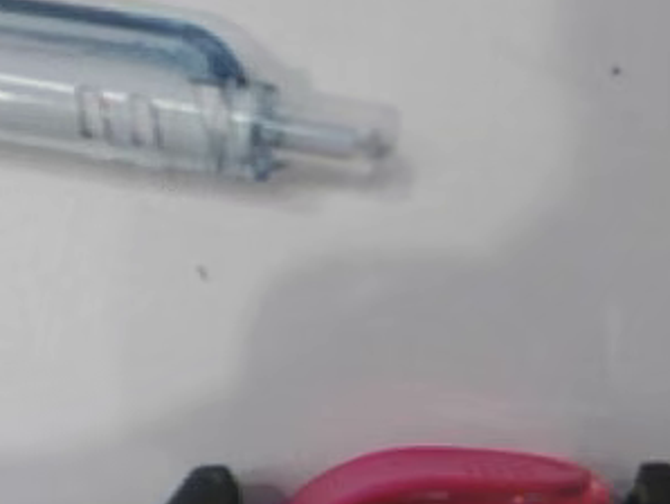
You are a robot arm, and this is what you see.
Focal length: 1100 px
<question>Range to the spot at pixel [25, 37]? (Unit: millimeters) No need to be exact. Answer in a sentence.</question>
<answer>The distance from the camera to the spot at pixel [25, 37] is 118 millimetres.</answer>
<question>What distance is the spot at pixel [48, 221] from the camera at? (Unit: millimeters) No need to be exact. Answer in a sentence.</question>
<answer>The camera sees the spot at pixel [48, 221] at a depth of 125 millimetres.</answer>
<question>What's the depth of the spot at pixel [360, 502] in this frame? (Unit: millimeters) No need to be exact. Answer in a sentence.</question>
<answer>The estimated depth of the spot at pixel [360, 502] from the camera is 114 millimetres.</answer>
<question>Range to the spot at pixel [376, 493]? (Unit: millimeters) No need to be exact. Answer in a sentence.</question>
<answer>From the viewpoint of this photo, the spot at pixel [376, 493] is 114 millimetres away.</answer>
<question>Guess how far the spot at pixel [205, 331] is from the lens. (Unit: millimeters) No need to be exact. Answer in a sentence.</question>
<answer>Relative to the camera, the spot at pixel [205, 331] sits at a depth of 126 millimetres.</answer>
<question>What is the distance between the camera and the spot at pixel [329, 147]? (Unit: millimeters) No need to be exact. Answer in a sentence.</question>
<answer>The spot at pixel [329, 147] lies at roughly 121 millimetres from the camera.</answer>
